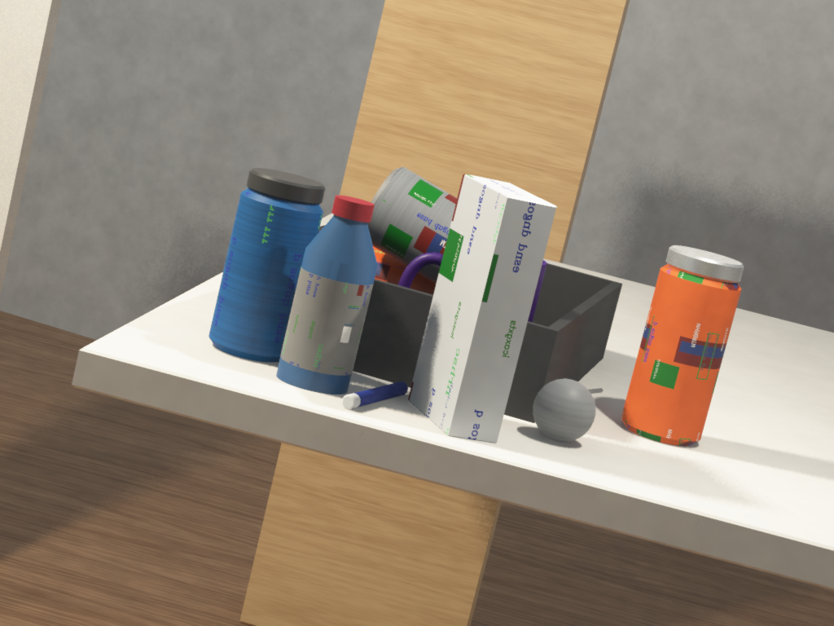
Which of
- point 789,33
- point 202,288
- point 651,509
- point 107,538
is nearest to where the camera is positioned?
point 651,509

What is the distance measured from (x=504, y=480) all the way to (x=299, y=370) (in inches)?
7.09

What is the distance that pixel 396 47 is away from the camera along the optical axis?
9.582 feet

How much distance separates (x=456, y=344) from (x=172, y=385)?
0.682 ft

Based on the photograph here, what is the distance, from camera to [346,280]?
1.468 metres

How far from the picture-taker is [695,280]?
157.6 centimetres

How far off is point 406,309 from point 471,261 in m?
0.130

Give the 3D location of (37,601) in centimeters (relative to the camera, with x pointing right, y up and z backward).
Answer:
(-56.3, -42.7, -296.1)

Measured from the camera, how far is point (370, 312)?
157.8 centimetres

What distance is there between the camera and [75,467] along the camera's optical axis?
368.5 centimetres

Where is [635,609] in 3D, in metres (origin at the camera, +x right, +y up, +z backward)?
(0.400, -0.542, -3.653)

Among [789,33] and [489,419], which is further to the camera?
[789,33]

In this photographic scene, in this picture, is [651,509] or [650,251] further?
[650,251]

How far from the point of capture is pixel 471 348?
1.433 metres

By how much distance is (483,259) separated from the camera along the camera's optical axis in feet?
4.711

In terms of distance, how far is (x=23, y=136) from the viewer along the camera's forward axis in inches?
108.77

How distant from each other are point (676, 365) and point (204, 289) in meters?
0.444

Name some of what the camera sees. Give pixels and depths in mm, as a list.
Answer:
- pen (375, 394): 1482 mm
- box (480, 307): 1427 mm
